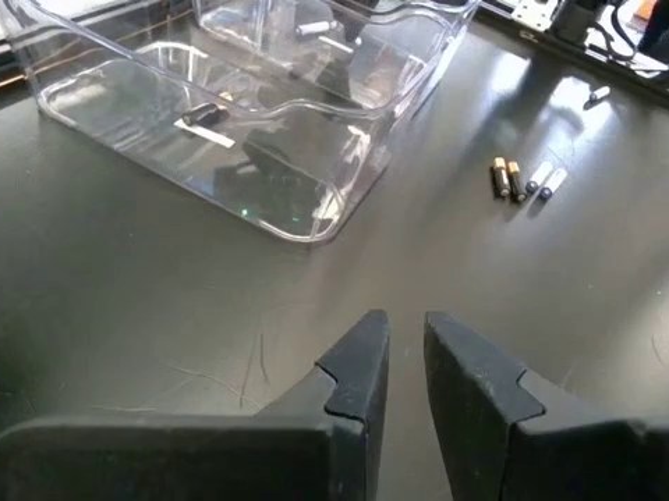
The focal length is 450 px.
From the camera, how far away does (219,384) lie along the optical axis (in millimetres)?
228

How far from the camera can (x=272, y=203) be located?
0.300m

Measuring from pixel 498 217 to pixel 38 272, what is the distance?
313 mm

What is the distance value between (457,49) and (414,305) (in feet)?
1.351

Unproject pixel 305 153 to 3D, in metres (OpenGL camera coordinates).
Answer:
(-0.016, 0.056, -0.265)

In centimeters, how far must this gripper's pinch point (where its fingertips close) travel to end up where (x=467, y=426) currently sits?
3.9

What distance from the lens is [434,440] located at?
0.230 m

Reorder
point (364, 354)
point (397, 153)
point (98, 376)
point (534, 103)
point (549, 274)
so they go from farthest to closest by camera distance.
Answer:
point (534, 103), point (397, 153), point (549, 274), point (98, 376), point (364, 354)

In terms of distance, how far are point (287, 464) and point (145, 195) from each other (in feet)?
0.966

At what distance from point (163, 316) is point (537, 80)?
0.526 meters

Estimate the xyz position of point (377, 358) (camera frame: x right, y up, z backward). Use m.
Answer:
(0.007, -0.019, -0.078)

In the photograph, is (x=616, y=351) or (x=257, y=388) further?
(x=616, y=351)

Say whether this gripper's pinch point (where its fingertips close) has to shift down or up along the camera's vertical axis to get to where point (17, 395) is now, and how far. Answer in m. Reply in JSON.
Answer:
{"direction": "down", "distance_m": 0.045}

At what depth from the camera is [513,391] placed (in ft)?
0.210

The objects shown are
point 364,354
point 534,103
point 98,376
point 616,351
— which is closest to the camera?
point 364,354

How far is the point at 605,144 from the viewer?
1.590 feet

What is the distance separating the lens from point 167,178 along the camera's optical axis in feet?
1.024

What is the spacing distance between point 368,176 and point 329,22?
0.683ft

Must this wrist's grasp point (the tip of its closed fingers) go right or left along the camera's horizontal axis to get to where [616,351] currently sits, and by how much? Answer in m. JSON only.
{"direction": "right", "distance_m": 0.175}

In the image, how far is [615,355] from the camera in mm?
290

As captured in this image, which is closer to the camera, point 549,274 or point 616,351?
point 616,351

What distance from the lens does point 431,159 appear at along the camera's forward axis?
0.392m

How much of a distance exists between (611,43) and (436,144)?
0.434 metres

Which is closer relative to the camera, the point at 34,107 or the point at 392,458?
the point at 392,458

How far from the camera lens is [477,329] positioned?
0.282 metres

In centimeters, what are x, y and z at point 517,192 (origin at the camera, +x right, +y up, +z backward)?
(15.8, 5.0, -37.8)

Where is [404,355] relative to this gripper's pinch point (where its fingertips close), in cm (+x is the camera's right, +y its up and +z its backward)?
(2.4, -4.1, -15.1)
